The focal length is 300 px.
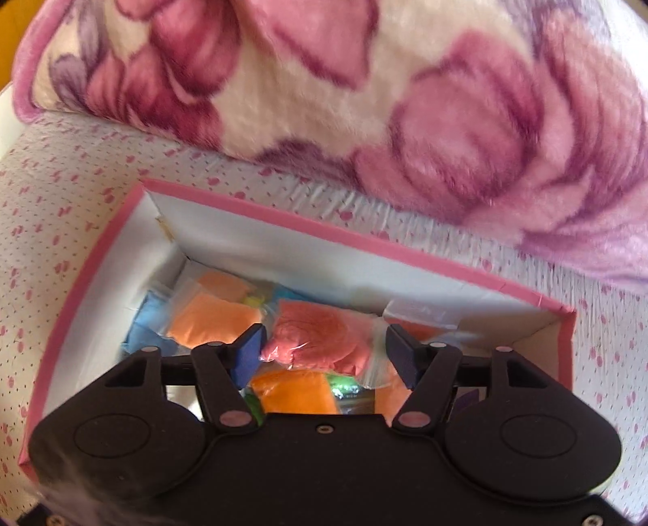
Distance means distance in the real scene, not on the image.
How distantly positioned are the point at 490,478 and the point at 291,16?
0.803 feet

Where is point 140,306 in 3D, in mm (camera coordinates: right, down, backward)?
(-138, 33, -192)

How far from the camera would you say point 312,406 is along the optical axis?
0.476 ft

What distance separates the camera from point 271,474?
4.3cm

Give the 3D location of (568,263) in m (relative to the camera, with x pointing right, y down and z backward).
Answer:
(0.247, 0.001, -0.233)

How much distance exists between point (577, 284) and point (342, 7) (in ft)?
1.170

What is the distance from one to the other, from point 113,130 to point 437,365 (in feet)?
1.641

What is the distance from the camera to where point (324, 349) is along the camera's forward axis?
12.7 cm

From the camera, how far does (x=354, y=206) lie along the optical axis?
286 millimetres

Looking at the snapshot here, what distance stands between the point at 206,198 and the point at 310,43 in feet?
0.419

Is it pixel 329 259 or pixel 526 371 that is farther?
pixel 329 259

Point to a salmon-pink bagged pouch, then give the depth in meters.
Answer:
(324, 338), 0.130 meters

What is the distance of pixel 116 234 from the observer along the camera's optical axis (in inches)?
5.75

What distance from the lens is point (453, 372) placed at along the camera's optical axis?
0.240 ft

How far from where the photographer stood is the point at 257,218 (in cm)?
15.3

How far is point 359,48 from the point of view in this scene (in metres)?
0.160

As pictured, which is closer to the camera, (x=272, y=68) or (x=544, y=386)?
(x=544, y=386)

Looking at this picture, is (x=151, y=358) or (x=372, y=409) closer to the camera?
(x=151, y=358)
